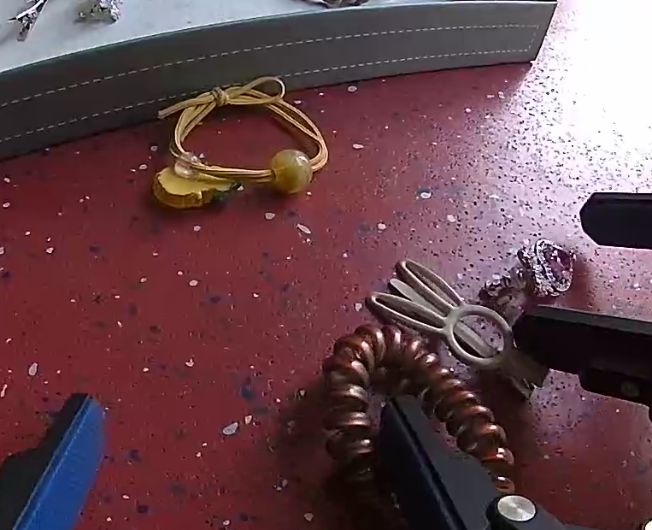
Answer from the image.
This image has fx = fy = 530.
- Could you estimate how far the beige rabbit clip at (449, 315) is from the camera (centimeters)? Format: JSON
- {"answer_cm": 14.7}
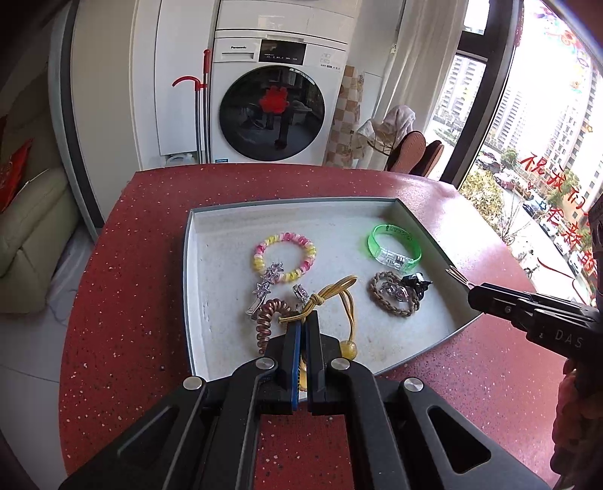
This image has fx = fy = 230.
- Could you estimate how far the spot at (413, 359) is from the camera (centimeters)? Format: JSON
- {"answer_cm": 19.7}
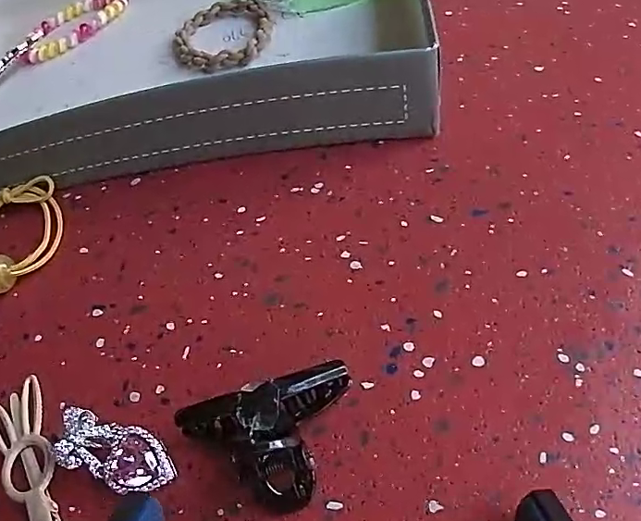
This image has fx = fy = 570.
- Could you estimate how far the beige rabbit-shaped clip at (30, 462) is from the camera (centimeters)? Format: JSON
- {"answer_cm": 13.6}
